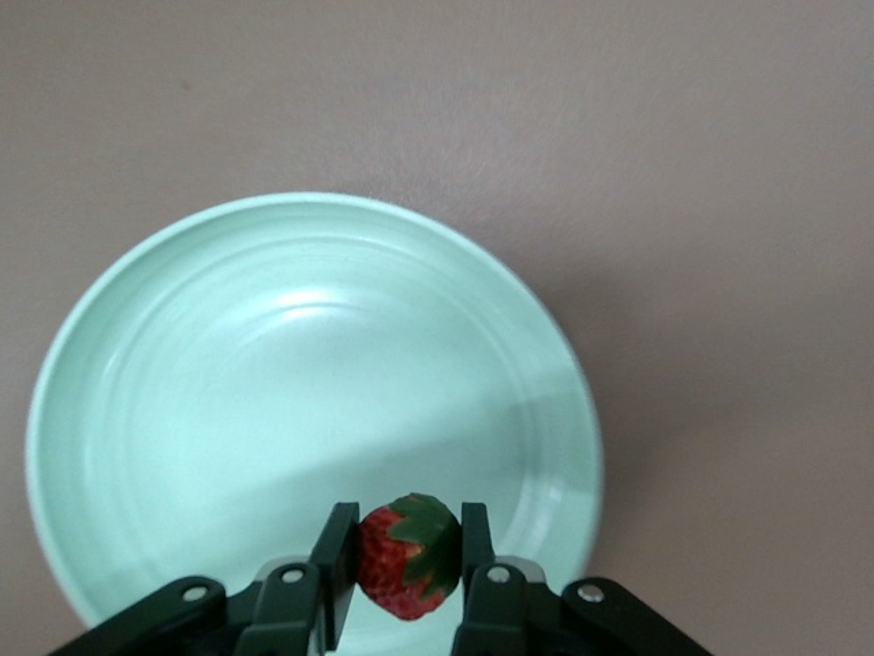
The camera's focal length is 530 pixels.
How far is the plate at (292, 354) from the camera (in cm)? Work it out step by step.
Actual size ≈ 19.1 cm
Edge pixels: (28, 421), (584, 378)
Size in pixels = √((584 - 28)² + (421 - 378)²) = 558 px
Depth = focal length × actual size / size in pixels = 530 × 19.1 / 558 = 18.1 cm
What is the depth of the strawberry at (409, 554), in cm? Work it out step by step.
Actual size ≈ 3.2 cm
Edge pixels: (408, 619), (411, 494)
Size in pixels = √((411 - 408)² + (619 - 494)²) = 125 px
Depth = focal length × actual size / size in pixels = 530 × 3.2 / 125 = 13.6 cm
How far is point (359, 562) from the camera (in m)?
0.138
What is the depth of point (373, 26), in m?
0.189
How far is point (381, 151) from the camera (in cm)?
19.4
